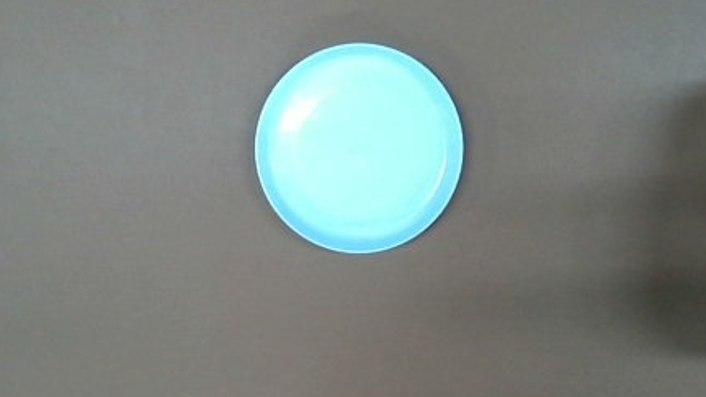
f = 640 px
Would the blue plate at pixel (x=357, y=144) make it through a 270 millimetres-wide passage? Return a boolean. true
